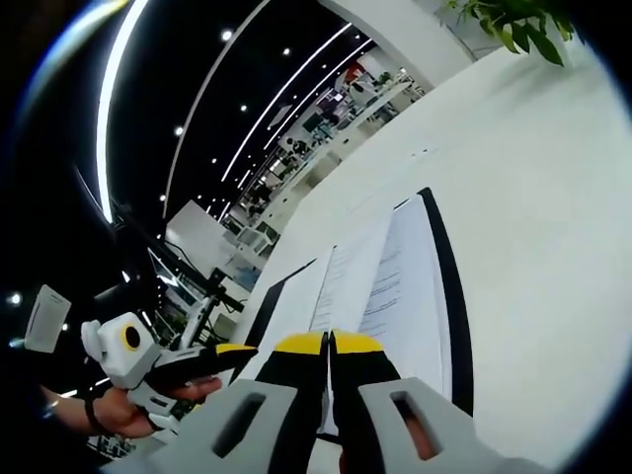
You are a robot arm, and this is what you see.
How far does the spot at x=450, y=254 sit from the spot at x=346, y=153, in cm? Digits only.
226.7

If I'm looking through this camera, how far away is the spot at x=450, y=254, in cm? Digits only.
18.0

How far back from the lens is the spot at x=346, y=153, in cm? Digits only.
220.5

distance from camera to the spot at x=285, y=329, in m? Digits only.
0.337

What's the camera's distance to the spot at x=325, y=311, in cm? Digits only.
27.8

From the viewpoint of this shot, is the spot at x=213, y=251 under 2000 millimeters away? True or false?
False

